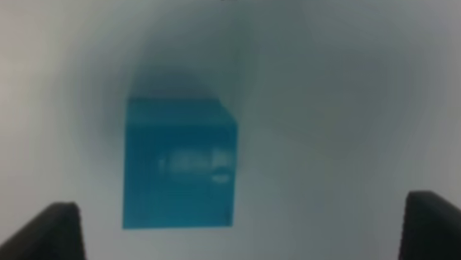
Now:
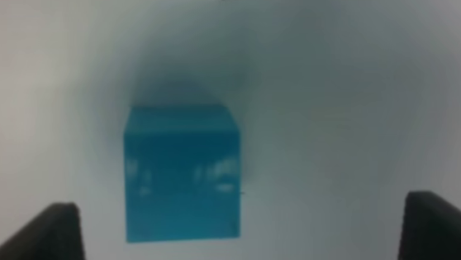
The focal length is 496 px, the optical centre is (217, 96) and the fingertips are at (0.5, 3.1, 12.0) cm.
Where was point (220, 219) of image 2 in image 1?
[214, 209]
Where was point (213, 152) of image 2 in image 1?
[210, 145]
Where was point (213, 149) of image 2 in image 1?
[211, 142]
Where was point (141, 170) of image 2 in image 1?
[140, 160]
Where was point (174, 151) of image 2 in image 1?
[172, 143]
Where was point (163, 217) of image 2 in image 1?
[159, 206]
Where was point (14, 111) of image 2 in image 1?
[13, 100]
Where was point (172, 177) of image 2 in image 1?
[169, 168]
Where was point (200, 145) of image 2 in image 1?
[198, 138]
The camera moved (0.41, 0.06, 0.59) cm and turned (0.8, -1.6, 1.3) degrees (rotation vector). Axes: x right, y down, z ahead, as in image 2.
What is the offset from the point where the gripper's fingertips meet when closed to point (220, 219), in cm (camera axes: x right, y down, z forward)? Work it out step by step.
Match in image 1: (214, 209)
Lens distortion: small
Without the rotation = (214, 209) rotated by (-0.8, 1.6, -1.3) degrees = (231, 216)
Shift in x = 231 − 220 = 11 px
Pixels from centre = 231 − 217 = 14 px
Depth = (focal length × move right − pixels from centre × move ahead) ÷ shift = (496 × 0.41 − 14 × 0.59) ÷ 11 = (203.36 − 8.26) ÷ 11 = 195.1 ÷ 11 = 17.7 cm
Right of the camera = (x − centre x) × depth ÷ focal length = (220 − 217) × 17.7 ÷ 496 = 0.1 cm
Down from the camera = (y − centre y) × depth ÷ focal length = (219 − 96) × 17.7 ÷ 496 = 4.4 cm
From the fingertips = (right, down, depth) − fingertips = (0.1, 4.4, 17.7) − (0.5, 3.1, 12.0) = (-0.4, 1.3, 5.7) cm
Would the fingertips close on that exact spot? no
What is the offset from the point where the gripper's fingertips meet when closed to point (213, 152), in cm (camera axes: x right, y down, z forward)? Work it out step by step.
Match in image 1: (210, 145)
Lens distortion: small
Without the rotation = (210, 145) rotated by (-0.8, 1.6, -1.3) degrees = (225, 152)
Shift in x = 225 − 213 = 12 px
Pixels from centre = 225 − 217 = 8 px
Depth = (focal length × move right − pixels from centre × move ahead) ÷ shift = (496 × 0.41 − 8 × 0.59) ÷ 12 = (203.36 − 4.72) ÷ 12 = 198.64 ÷ 12 = 16.6 cm
Right of the camera = (x − centre x) × depth ÷ focal length = (213 − 217) × 16.6 ÷ 496 = -0.1 cm
Down from the camera = (y − centre y) × depth ÷ focal length = (152 − 96) × 16.6 ÷ 496 = 1.9 cm
From the fingertips = (right, down, depth) − fingertips = (-0.1, 1.9, 16.6) − (0.5, 3.1, 12.0) = (-0.6, -1.2, 4.6) cm
Would the fingertips close on that exact spot? no
